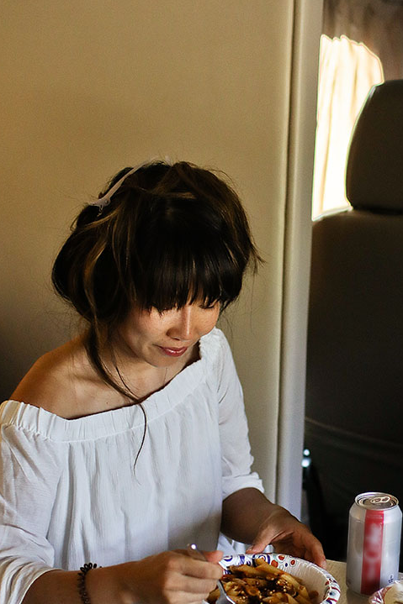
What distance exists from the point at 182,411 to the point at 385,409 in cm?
128

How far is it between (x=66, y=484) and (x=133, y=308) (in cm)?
31

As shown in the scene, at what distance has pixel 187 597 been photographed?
4.49ft

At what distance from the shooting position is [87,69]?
2307 mm

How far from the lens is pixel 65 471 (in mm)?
1694

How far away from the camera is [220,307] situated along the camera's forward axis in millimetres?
1702

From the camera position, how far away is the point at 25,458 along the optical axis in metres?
1.63

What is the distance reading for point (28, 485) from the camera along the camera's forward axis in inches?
64.0

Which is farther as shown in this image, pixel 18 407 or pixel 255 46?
pixel 255 46

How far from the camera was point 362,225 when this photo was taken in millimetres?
2912

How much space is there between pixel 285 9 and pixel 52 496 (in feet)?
3.41

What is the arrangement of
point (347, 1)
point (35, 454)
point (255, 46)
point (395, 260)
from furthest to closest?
1. point (347, 1)
2. point (395, 260)
3. point (255, 46)
4. point (35, 454)

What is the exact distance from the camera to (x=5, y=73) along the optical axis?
7.87 feet

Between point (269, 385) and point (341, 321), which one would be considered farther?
point (341, 321)

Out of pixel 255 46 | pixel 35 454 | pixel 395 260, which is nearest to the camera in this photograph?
pixel 35 454

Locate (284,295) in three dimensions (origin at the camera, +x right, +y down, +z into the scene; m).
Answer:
(0.17, -0.01, 2.18)

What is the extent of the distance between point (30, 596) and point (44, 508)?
0.15 meters

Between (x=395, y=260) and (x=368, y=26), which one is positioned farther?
(x=368, y=26)

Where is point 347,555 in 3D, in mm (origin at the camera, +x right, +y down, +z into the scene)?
(212, 369, 1526)

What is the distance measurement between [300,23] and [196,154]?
33 cm

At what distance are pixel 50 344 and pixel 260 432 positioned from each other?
52 centimetres

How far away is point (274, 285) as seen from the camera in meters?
2.18

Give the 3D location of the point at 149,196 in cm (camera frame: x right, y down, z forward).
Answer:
(-8, -16, 165)
